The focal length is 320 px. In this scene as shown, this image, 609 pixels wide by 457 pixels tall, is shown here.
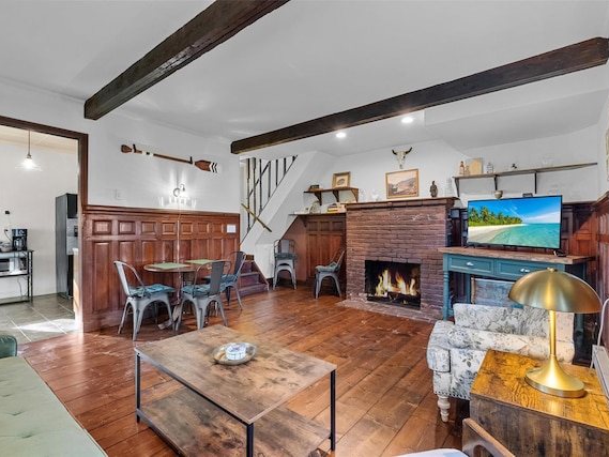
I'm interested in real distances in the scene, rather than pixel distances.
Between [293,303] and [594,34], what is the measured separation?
439cm

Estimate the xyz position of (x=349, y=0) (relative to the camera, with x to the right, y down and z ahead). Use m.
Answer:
(0.28, -1.41, 1.96)

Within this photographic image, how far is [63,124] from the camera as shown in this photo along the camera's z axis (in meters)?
3.51

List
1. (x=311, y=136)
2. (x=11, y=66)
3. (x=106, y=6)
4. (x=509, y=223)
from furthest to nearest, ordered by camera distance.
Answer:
(x=311, y=136), (x=509, y=223), (x=11, y=66), (x=106, y=6)

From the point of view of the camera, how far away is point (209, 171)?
195 inches

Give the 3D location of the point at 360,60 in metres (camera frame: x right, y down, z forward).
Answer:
(0.47, -1.41, 2.66)

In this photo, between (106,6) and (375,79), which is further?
(375,79)

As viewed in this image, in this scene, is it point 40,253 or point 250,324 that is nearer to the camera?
point 250,324

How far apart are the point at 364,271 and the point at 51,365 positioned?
13.0 feet

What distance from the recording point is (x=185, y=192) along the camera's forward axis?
4662 millimetres

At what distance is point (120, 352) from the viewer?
3.07 meters

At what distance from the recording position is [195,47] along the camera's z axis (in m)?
2.20

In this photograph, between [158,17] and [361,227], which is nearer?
[158,17]

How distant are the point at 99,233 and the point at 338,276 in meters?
3.83

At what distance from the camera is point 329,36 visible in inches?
92.3

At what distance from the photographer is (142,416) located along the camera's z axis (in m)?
1.95

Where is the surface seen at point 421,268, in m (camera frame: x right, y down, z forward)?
(1.66, 0.56, 4.50)

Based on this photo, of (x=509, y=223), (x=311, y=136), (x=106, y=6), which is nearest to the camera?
(x=106, y=6)

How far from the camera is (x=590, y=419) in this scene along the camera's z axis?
1.20 metres

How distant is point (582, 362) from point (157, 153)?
5.27 metres

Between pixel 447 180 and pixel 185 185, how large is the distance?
12.7ft

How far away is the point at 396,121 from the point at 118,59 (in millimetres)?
3079

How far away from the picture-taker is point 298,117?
4.07m
